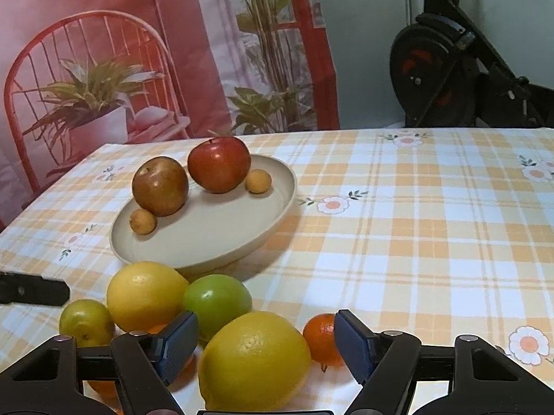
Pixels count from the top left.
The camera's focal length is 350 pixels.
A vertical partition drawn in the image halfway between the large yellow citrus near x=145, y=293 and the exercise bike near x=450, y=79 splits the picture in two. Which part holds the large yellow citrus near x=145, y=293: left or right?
Left

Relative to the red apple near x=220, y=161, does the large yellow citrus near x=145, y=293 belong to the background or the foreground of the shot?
The foreground

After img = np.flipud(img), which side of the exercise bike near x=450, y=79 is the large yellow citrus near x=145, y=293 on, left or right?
Left

